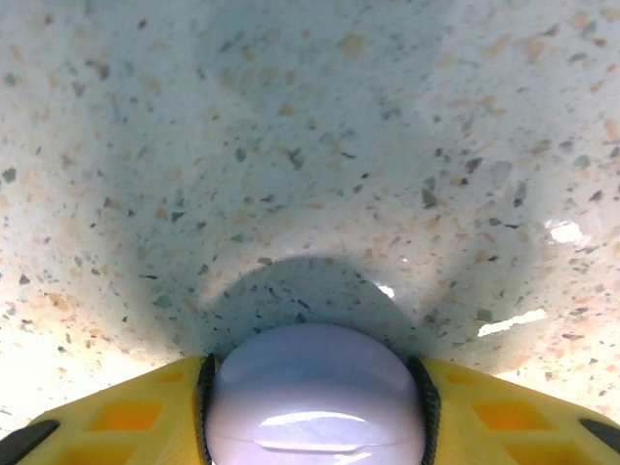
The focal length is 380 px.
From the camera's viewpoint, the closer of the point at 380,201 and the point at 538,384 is the point at 380,201.
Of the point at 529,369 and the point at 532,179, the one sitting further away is the point at 529,369.
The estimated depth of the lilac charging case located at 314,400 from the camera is 7.2 centimetres.
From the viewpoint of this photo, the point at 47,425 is 6.1 centimetres away.
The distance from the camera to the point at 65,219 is 7.9 centimetres.
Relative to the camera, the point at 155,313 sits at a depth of 8.9 centimetres.
